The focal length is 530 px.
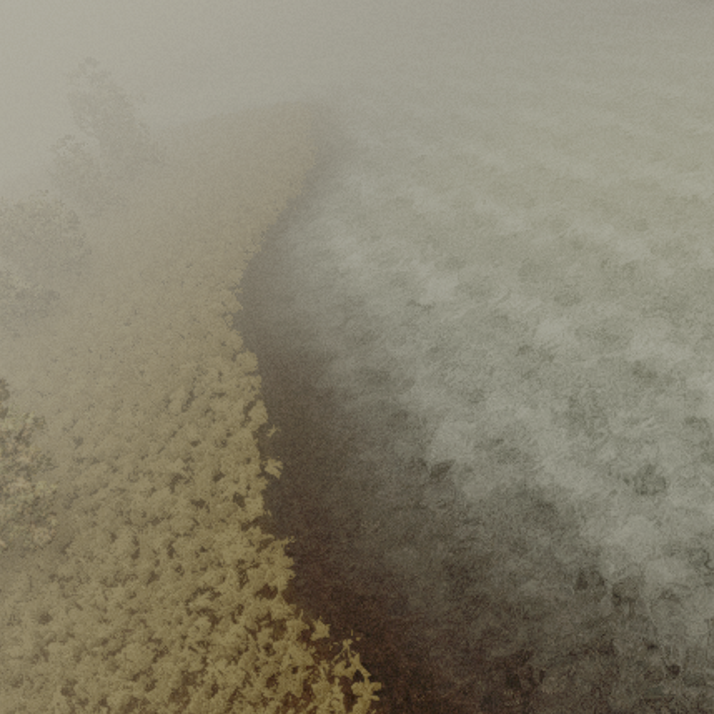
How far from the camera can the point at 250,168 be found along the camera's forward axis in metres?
34.9

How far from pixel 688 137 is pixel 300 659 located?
2691 centimetres

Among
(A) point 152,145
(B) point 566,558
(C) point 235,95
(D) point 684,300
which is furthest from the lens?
(C) point 235,95

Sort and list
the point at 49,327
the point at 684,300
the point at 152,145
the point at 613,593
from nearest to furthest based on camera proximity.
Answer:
the point at 613,593 < the point at 684,300 < the point at 49,327 < the point at 152,145

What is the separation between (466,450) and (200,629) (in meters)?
7.33

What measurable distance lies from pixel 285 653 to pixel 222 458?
5.86 m

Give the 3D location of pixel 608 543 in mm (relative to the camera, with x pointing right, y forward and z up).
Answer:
(5459, 11356, -3989)

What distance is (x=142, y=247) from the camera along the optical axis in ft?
98.0

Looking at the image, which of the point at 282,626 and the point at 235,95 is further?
the point at 235,95

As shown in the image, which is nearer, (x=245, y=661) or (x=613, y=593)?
(x=613, y=593)

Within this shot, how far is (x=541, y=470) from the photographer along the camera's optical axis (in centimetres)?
1312

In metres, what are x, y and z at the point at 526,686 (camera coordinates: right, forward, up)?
(3.16, 10.04, -5.99)

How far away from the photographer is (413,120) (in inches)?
1373

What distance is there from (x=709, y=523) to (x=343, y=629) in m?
8.11

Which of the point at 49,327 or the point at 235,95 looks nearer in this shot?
the point at 49,327

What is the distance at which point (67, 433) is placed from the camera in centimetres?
1925

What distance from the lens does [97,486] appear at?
55.5 ft

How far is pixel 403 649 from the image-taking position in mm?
11199
